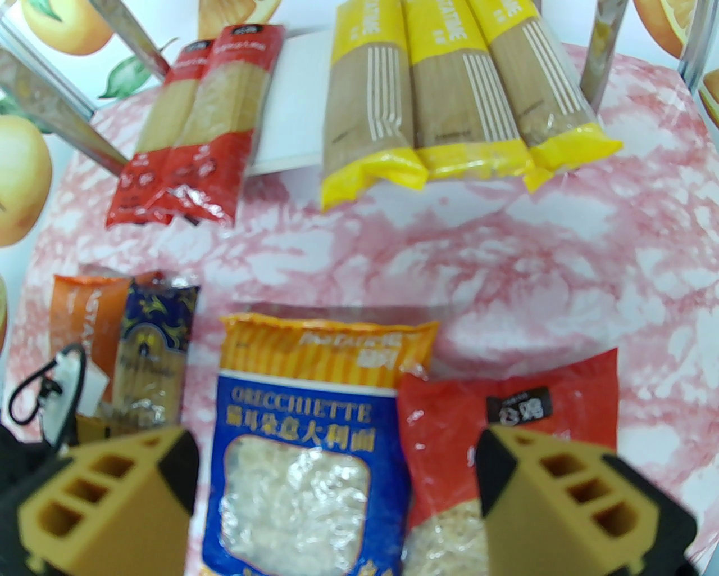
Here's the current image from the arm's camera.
[request] please estimate depth for the spot at pixel (124,13)
In millimeters, please.
[reply] Roughly 297 mm.
[request] At what distance from the camera does the spot at pixel (399,418) appear? In millimeters, please.
[reply] It's about 237 mm away.
[request] What's farther from the viewpoint: the spot at pixel (300,252) or the spot at pixel (551,354)?
[reply] It's the spot at pixel (300,252).
[request] What depth would a depth sensor at the camera report for the spot at pixel (628,179)? In millimeters, please.
[reply] Its depth is about 274 mm.
[request] Depth comparison between the spot at pixel (89,303) and the spot at pixel (568,153): which is farther?
[reply] The spot at pixel (89,303) is further away.
